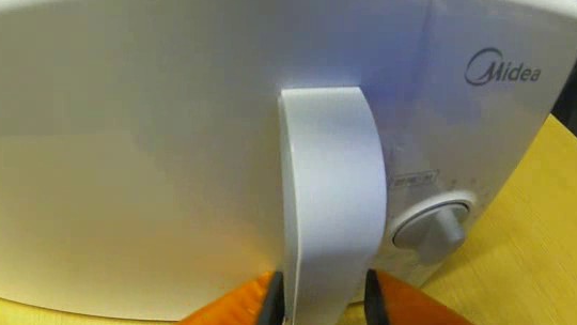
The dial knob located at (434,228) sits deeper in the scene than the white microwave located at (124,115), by 5.0 cm.
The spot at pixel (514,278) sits 23.2 cm from the camera.
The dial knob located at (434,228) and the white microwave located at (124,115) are 11.9 cm apart.
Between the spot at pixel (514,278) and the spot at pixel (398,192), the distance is 22.1 cm.
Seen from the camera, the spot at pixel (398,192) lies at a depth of 11.2 cm.
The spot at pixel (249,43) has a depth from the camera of 6.6 cm.
